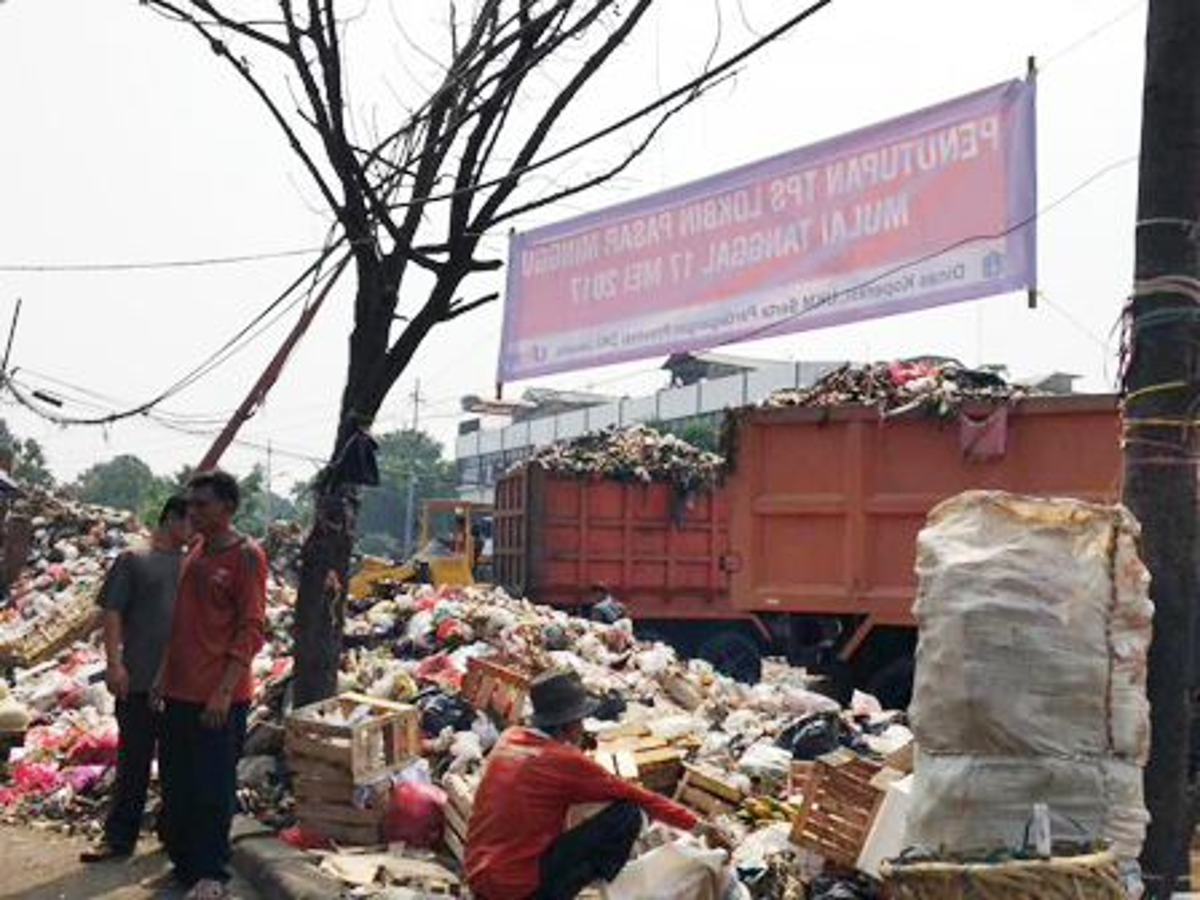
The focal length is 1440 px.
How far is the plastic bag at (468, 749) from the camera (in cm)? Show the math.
Edge pixels: (465, 731), (465, 772)
Real size ≈ 21.3 cm
Size in pixels = 772 - 731 = 41 px
Distance from the camera = focal length · real size / size in pixels = 1440 · 21.3 / 41 = 748.1 cm
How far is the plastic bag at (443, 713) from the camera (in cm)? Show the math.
Edge pixels: (419, 712), (474, 712)
Real size ≈ 31.1 cm
Size in pixels = 474 - 419 = 55 px
Distance from the camera = focal length · real size / size in pixels = 1440 · 31.1 / 55 = 814.3 cm
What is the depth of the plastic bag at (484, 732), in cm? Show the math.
Edge pixels: (477, 713), (493, 746)
Real size ≈ 19.8 cm
Size in pixels = √((493 - 477)² + (746 - 713)²) = 37 px
Distance from the camera = focal length · real size / size in pixels = 1440 · 19.8 / 37 = 770.6 cm
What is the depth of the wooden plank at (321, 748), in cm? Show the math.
Edge pixels: (283, 747), (351, 754)
Real size ≈ 31.9 cm
Size in pixels = √((351 - 283)² + (754 - 747)²) = 68 px
Distance from the camera = focal length · real size / size in pixels = 1440 · 31.9 / 68 = 675.5 cm
